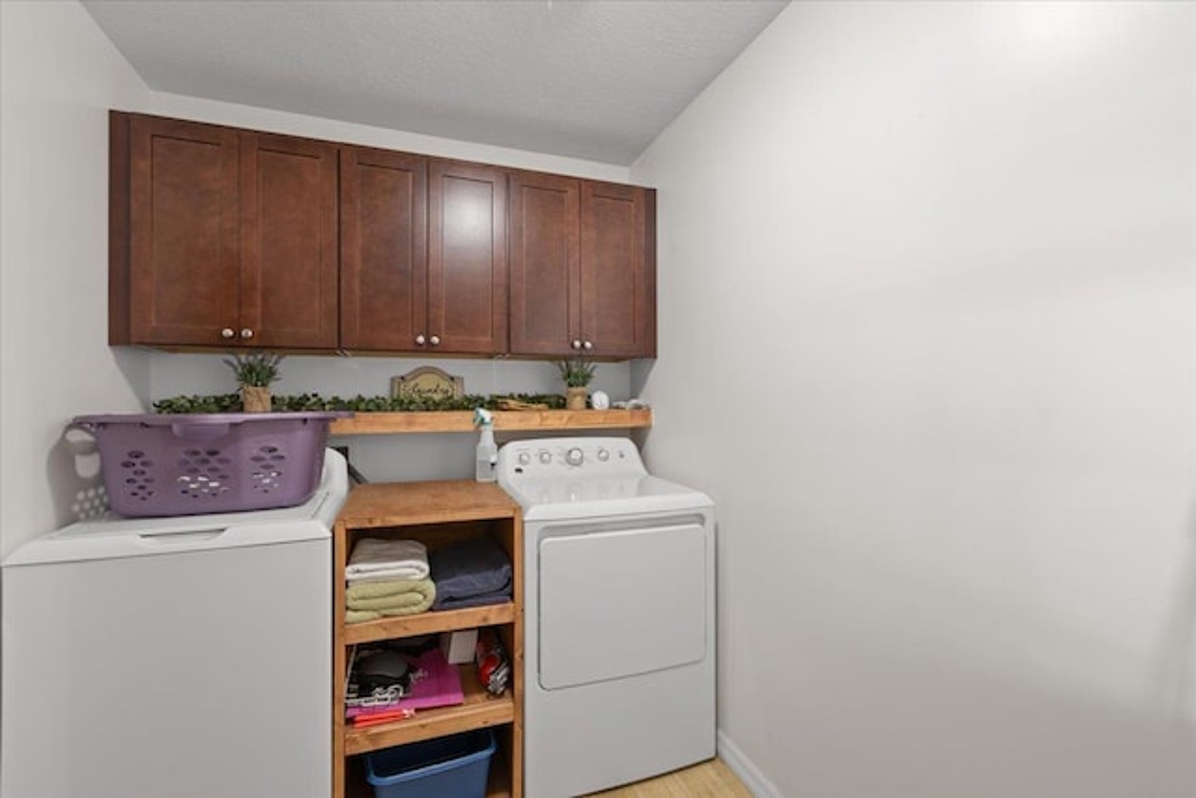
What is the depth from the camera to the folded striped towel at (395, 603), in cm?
154.8
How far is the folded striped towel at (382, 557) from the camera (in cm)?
160.4
